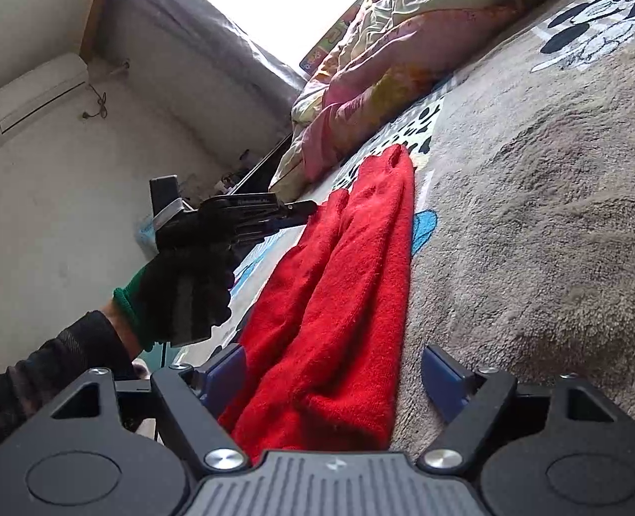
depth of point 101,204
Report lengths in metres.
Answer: 1.905
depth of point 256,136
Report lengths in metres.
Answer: 2.230
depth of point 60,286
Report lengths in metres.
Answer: 1.620
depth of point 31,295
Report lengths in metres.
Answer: 1.502
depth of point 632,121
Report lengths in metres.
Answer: 0.126
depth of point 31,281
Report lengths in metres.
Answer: 1.526
